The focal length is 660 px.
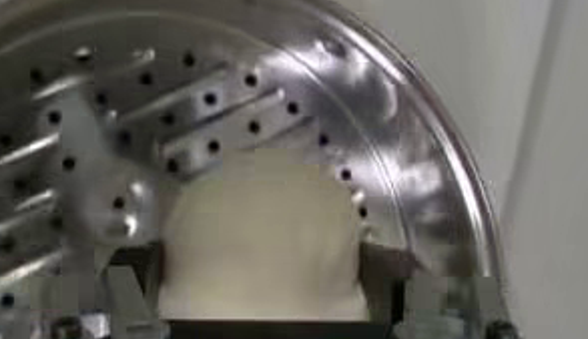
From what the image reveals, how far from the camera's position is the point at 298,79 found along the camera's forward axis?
1.112 feet

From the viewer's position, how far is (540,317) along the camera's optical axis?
534mm

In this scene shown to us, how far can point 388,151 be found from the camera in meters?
0.335

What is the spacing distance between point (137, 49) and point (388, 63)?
0.124 meters

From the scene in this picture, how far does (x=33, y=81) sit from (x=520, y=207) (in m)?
0.433

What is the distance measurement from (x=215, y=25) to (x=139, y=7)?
0.139 feet

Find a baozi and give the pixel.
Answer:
[259, 243]

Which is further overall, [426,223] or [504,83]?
[504,83]

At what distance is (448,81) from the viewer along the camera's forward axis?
1.877ft

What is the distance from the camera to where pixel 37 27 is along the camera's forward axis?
282mm

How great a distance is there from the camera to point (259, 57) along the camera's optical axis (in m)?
0.338

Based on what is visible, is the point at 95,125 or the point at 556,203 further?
the point at 556,203

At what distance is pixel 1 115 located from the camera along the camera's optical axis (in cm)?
29.8

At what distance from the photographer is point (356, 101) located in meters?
0.331

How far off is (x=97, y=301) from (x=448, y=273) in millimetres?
196

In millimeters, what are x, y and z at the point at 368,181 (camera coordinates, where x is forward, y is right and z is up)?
(347, 37, -5)

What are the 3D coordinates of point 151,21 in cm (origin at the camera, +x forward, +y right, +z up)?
(32.1, -7.2, 7.5)
